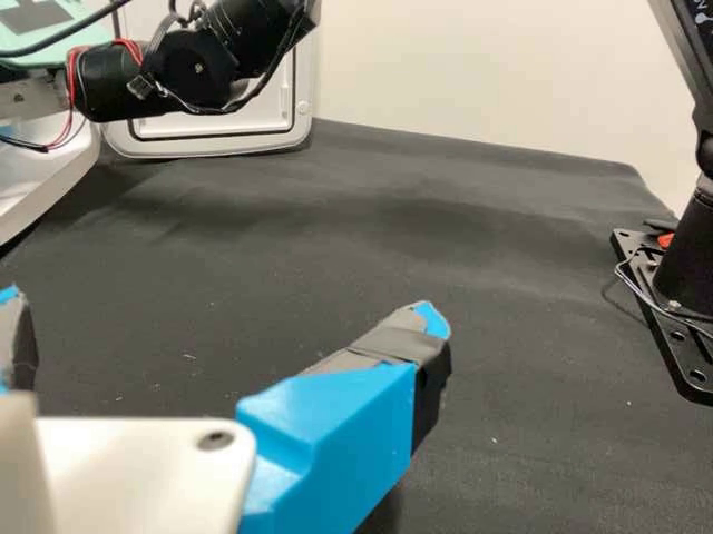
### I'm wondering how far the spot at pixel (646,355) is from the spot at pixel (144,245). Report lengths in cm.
Approx. 40.7 cm

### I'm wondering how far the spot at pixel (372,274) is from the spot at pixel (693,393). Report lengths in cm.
Approx. 23.9 cm

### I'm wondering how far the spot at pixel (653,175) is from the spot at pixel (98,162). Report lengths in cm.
Approx. 78.6 cm

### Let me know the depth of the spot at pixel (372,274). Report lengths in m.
Approx. 0.425 m

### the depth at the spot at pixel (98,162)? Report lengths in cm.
Approx. 59.0 cm

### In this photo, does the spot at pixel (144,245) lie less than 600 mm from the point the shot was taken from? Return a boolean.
True

